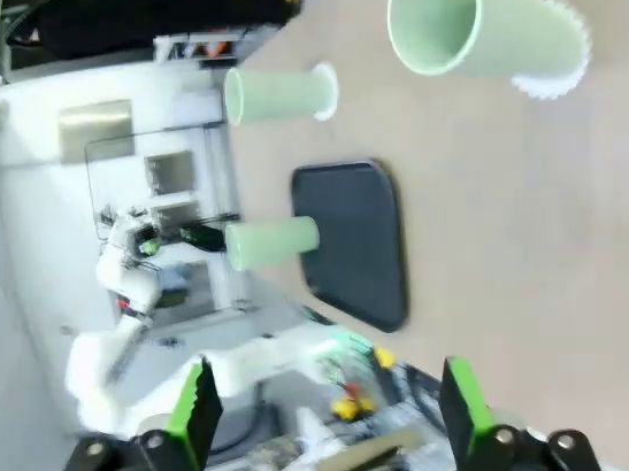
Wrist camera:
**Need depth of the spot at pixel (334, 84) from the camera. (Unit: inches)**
25.2 inches from the camera.

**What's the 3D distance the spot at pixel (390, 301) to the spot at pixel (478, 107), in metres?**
I'd say 0.320 metres.

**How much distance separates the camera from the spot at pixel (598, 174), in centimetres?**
Around 29.5 centimetres.

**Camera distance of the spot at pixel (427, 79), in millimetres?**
Approximately 459 millimetres.

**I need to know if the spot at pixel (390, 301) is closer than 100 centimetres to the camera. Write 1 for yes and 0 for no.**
1

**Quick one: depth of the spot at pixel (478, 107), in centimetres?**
About 40.1 centimetres.

